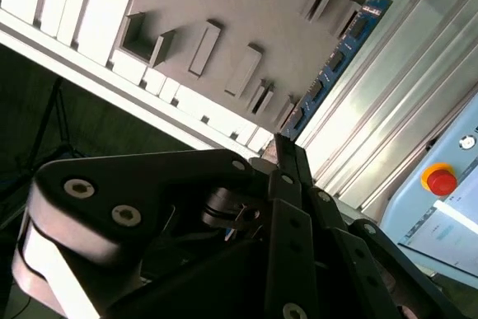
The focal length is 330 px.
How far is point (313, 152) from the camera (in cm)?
40.4
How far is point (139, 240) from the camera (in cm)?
6.9
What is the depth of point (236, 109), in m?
0.373
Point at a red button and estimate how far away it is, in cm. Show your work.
Position in the image: (442, 183)
Edges: (436, 170), (447, 193)
Apparent size = √((447 - 436)² + (193 - 170)²) = 25 px
Physical size ≈ 2.9 cm
Distance = focal length · physical size / apparent size = 330 · 2.9 / 25 = 38.3 cm
